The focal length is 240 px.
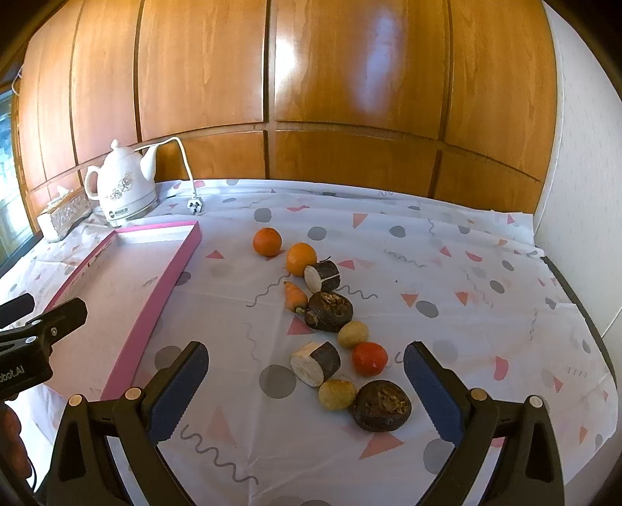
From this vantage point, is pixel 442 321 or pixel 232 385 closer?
pixel 232 385

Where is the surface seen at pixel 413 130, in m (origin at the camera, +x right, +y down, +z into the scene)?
(0.228, -0.299, 0.406)

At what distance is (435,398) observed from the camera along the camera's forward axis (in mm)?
71

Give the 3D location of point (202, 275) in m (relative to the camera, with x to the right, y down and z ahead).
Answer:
(-0.128, 0.005, 0.279)

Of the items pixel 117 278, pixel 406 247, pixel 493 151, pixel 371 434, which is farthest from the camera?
pixel 493 151

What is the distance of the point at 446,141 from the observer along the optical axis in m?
0.403

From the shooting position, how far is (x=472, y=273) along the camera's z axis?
0.309 metres

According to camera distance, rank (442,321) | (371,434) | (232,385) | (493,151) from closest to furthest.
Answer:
(371,434)
(232,385)
(442,321)
(493,151)

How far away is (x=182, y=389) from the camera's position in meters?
0.077

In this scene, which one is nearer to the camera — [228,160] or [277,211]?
[277,211]

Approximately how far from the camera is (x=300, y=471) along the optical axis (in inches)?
4.67

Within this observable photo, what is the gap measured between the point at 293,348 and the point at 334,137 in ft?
1.414

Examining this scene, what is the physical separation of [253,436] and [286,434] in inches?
0.95

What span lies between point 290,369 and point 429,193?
0.499m

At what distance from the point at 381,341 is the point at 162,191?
59.1 cm

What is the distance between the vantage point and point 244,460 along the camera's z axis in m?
0.122

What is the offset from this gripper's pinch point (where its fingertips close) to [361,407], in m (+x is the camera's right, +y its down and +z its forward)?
(0.038, 0.058, 0.016)

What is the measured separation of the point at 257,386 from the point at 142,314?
124 mm

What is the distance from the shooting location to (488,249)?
36.1 cm

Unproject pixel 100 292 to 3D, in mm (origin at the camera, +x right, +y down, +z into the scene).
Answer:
(-280, 29, 236)

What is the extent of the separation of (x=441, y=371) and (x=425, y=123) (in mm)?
514

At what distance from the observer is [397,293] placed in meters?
0.271

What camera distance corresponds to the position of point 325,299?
0.225 m

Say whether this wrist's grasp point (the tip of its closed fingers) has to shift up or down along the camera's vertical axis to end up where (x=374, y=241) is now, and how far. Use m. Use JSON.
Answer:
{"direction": "up", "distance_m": 0.083}

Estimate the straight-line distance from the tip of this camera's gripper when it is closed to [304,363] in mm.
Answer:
52

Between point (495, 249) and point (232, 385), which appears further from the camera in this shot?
point (495, 249)

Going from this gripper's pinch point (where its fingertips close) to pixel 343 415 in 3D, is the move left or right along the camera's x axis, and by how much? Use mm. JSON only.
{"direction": "right", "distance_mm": 28}
